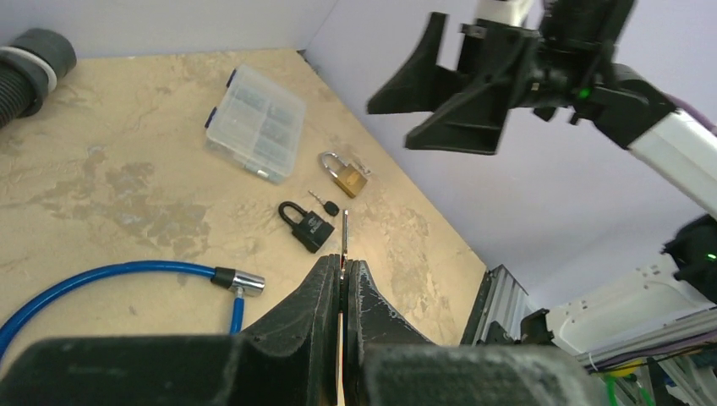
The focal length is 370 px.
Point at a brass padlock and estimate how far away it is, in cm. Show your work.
Location: (349, 178)
Edges: (323, 153), (360, 190)
Size in the image = √((360 - 323)² + (190 - 153)²) = 52 px
True size ≈ 10.5 cm
Depth = focal length · true size / size in the image = 370 · 10.5 / 52 = 74.7 cm
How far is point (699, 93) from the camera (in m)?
0.605
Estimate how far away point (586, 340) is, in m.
0.550
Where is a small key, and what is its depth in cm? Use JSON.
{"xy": [330, 206], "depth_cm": 63.2}
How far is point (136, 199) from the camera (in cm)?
43.3
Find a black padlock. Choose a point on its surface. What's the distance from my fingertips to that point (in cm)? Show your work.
Where the fingertips would meet: pixel (345, 265), depth ≈ 14.8 cm
Black padlock: pixel (312, 232), depth ≈ 54.4 cm
Ahead = object depth - fingertip depth = 54.4 - 14.8 = 39.6 cm
Right of the fingertips ≈ -6.8 cm
Down from the fingertips ≈ 1.7 cm
Distance = √(ahead² + right² + down²) = √(39.6² + (-6.8)² + 1.7²) = 40.2 cm
